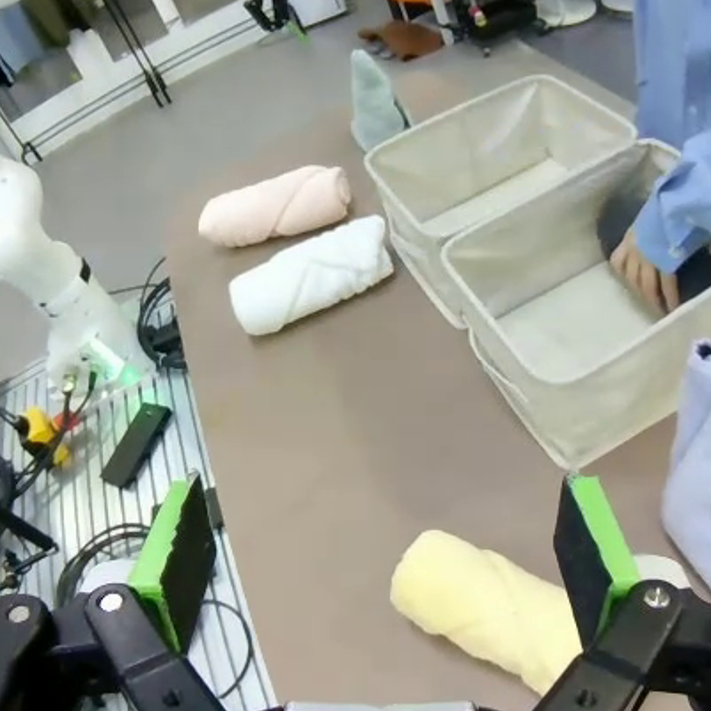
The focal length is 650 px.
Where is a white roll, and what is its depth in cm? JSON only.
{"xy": [327, 268], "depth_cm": 79.2}
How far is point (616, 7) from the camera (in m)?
2.948
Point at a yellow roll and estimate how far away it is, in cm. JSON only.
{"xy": [465, 594], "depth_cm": 46.1}
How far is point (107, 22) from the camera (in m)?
3.726
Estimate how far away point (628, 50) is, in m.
2.724
